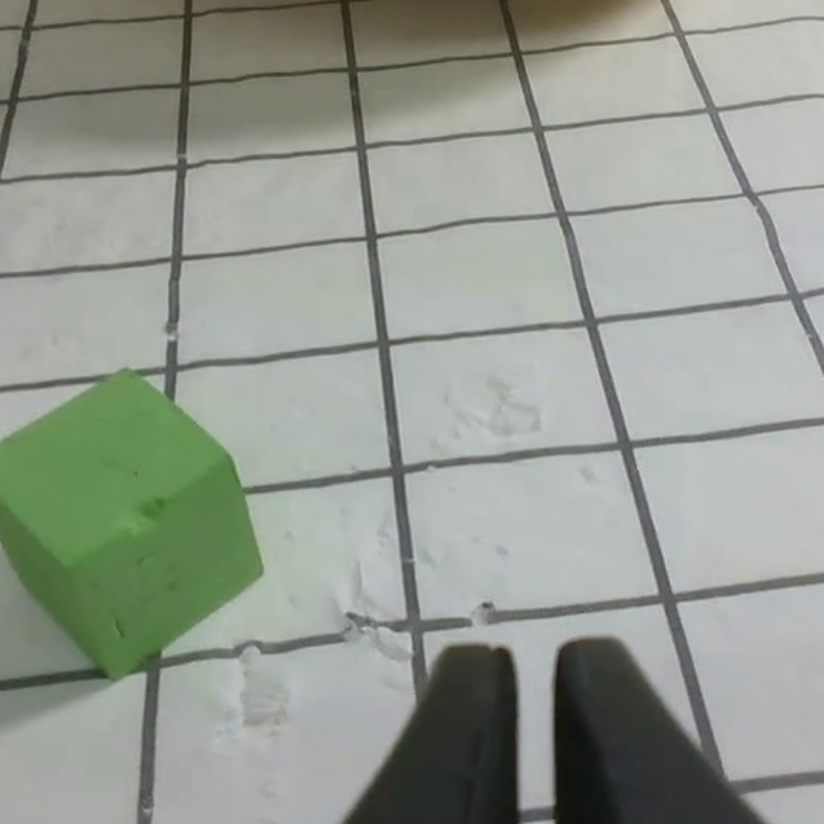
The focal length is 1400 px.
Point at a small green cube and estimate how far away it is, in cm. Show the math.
Location: (110, 493)
Edge pixels: (53, 411), (195, 623)
Apparent size = √((195 − 53)² + (623 − 411)²) = 255 px
Real size ≈ 4.6 cm
Depth = focal length × real size / apparent size = 1400 × 4.6 / 255 = 25.3 cm
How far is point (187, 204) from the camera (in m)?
0.359
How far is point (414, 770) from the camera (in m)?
0.093
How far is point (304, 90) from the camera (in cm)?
39.7
